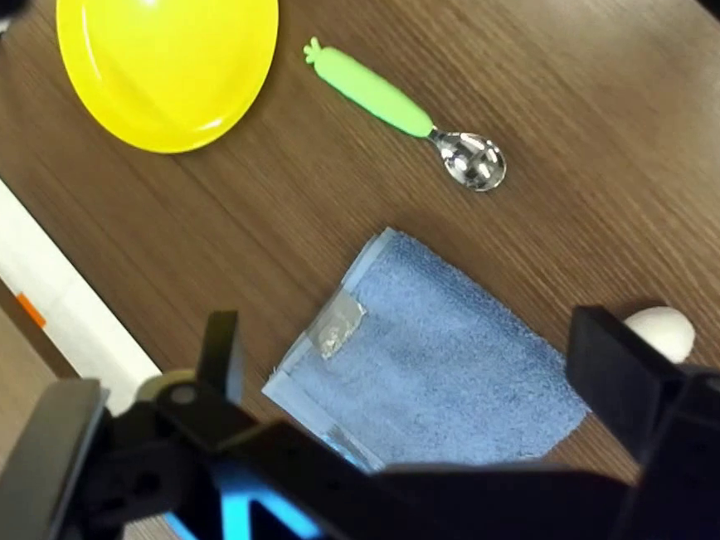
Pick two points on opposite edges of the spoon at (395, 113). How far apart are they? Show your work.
Real span ≈ 15.5 cm
Endpoints: (306, 60), (503, 178)
Span in the image = sqrt((503 - 306)^2 + (178 - 60)^2) = 230 px
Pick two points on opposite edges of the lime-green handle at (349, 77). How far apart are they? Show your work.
Real span ≈ 10.2 cm
Endpoints: (304, 47), (431, 131)
Span in the image = sqrt((431 - 304)^2 + (131 - 47)^2) = 152 px
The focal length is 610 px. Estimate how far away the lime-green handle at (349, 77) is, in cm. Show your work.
Distance from the camera = focal length * real span / span in the image = 610 * 10.2 / 152 = 40.9 cm
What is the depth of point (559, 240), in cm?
37.8
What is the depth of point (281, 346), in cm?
47.7
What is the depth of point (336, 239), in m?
0.44
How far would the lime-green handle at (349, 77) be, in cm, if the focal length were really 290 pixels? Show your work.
Distance from the camera = focal length * real span / span in the image = 290 * 10.2 / 152 = 19.5 cm
